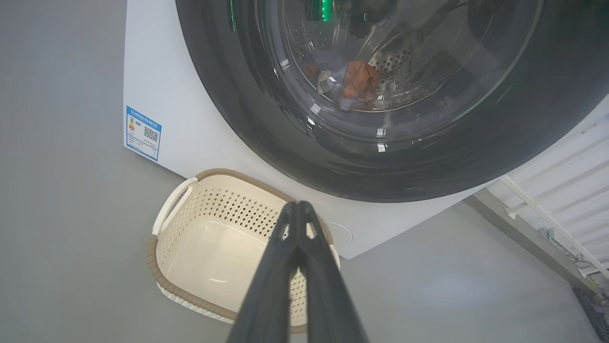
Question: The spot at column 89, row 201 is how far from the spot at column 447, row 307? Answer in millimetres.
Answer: about 937 millimeters

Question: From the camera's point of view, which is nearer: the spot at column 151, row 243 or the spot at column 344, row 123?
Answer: the spot at column 151, row 243

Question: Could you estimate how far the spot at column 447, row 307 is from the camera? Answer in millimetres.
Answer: about 683 millimeters

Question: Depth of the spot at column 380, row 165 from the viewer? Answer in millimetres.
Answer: about 345 millimeters

